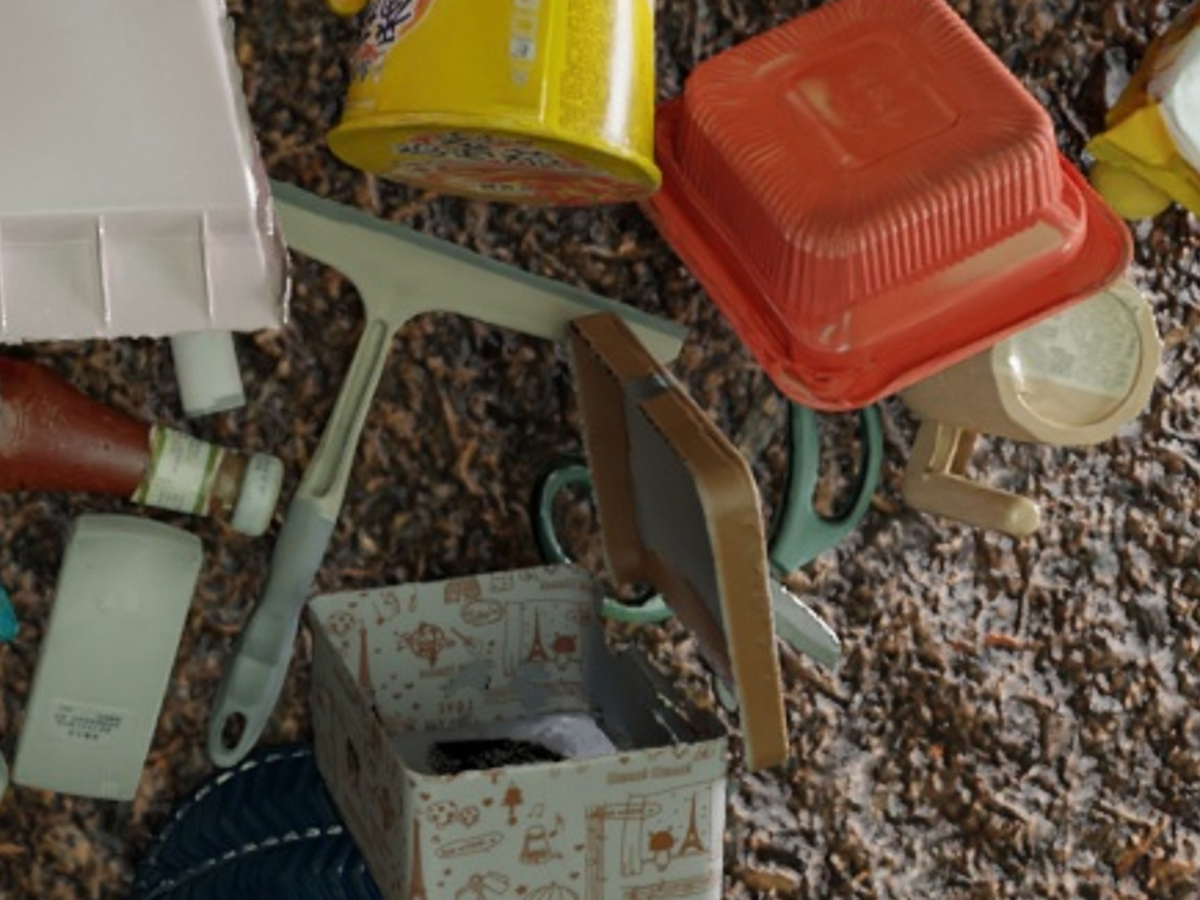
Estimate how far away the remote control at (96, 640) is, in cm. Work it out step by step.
Edge pixels: (141, 516), (70, 795)
Physical span across the view ≈ 12.2 cm
Span in pixels = √((141 - 70)² + (795 - 516)²) = 288 px
Focal length ≈ 2530 px
Depth = focal length × physical span / span in pixels = 2530 × 12.2 / 288 = 107.2 cm
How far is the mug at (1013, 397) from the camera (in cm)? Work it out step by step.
Edge pixels: (897, 490), (1161, 351)
Physical span across the view ≈ 13.1 cm
Span in pixels = √((1161 - 897)² + (490 - 351)²) = 298 px
Depth = focal length × physical span / span in pixels = 2530 × 13.1 / 298 = 111.2 cm
